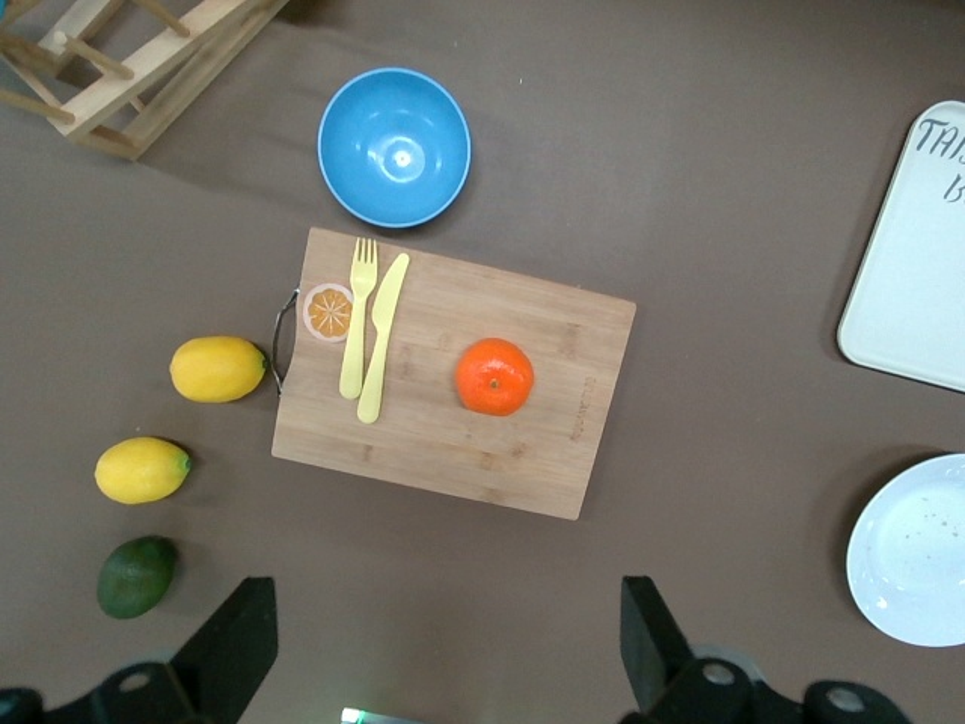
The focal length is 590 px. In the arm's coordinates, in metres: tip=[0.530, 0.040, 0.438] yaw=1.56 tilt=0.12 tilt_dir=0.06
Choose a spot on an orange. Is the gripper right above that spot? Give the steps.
Orange: pixel (493, 370)
Spot straight below the gripper: (472, 348)
Gap right in the picture ~ 0.019 m
Gap up in the picture ~ -0.017 m
Picture right, in the arm's axes = (cos(yaw), sin(yaw)) = (cos(1.56), sin(1.56)) = (0.011, 1.000)
Picture up, in the arm's axes = (-sin(yaw), cos(yaw)) = (-1.000, 0.011)
Move = gap right * picture right + gap up * picture up = 0.019 * (0.011, 1.000) + (-0.017) * (-1.000, 0.011) = (0.017, 0.019) m
New position = tip + move = (0.530, 0.040) + (0.017, 0.019) = (0.547, 0.059) m
Distance to move = sqrt(0.017**2 + 0.019**2) = 0.025 m
Lined up (within 0.02 m)? 0.025 >= 0.02, so no
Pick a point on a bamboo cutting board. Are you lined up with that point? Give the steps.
Bamboo cutting board: pixel (528, 460)
Spot straight below the gripper: (472, 348)
Gap right in the picture ~ 0.055 m
Gap up in the picture ~ -0.124 m
Picture right, in the arm's axes = (cos(yaw), sin(yaw)) = (cos(1.56), sin(1.56)) = (0.011, 1.000)
Picture up, in the arm's axes = (-sin(yaw), cos(yaw)) = (-1.000, 0.011)
Move = gap right * picture right + gap up * picture up = 0.055 * (0.011, 1.000) + (-0.124) * (-1.000, 0.011) = (0.125, 0.054) m
New position = tip + move = (0.530, 0.040) + (0.125, 0.054) = (0.655, 0.094) m
Distance to move = sqrt(0.125**2 + 0.054**2) = 0.136 m
Lined up (within 0.02 m)? 0.136 >= 0.02, so no
